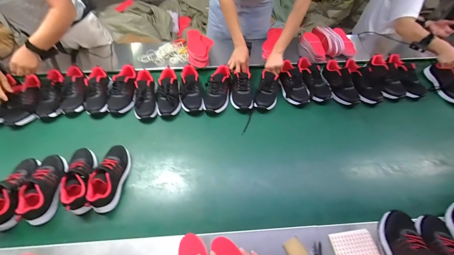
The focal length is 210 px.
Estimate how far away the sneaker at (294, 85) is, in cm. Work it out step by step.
Opposite edges: (284, 60), (302, 104)
Actual size across the line of sight ≈ 22.3 cm
Size in pixels = √((302 − 284)² + (104 − 60)²) = 48 px
Depth = focal length × actual size / size in pixels = 210 × 22.3 / 48 = 97.6 cm
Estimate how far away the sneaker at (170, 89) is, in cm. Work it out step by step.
Opposite edges: (166, 68), (170, 116)
Actual size across the line of sight ≈ 21.7 cm
Size in pixels = √((170 − 166)² + (116 − 68)²) = 48 px
Depth = focal length × actual size / size in pixels = 210 × 21.7 / 48 = 94.9 cm
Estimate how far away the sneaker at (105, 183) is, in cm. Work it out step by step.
Opposite edges: (119, 144), (95, 212)
Actual size across the line of sight ≈ 24.5 cm
Size in pixels = √((119 − 95)² + (212 − 144)²) = 72 px
Depth = focal length × actual size / size in pixels = 210 × 24.5 / 72 = 71.5 cm
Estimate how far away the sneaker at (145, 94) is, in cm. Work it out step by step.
Opposite edges: (142, 69), (146, 118)
Actual size across the line of sight ≈ 21.5 cm
Size in pixels = √((146 − 142)² + (118 − 69)²) = 49 px
Depth = focal length × actual size / size in pixels = 210 × 21.5 / 49 = 92.1 cm
